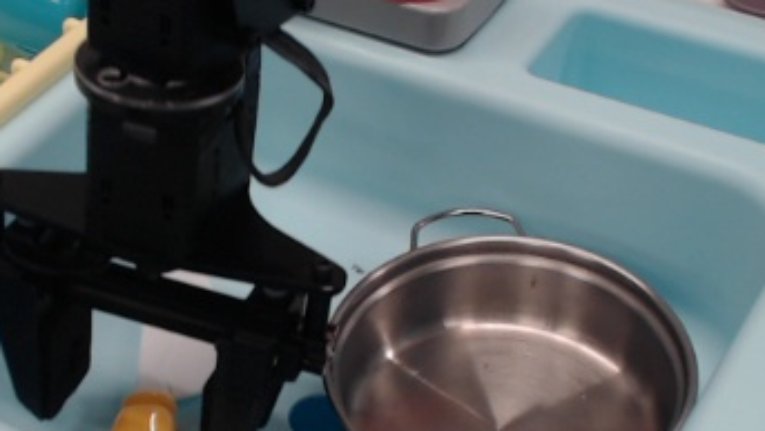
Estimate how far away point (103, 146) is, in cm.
32.3
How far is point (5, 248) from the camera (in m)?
0.35
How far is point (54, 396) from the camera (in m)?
0.38
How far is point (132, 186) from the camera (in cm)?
32.7
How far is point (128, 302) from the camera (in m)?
0.36
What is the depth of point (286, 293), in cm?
34.6
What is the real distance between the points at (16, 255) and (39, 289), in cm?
1.1
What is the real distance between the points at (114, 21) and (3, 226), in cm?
8.0
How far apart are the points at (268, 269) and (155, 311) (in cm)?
3.8
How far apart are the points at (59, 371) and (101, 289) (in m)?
0.04
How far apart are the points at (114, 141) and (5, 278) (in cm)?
5.5
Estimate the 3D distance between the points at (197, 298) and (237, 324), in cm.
1.5
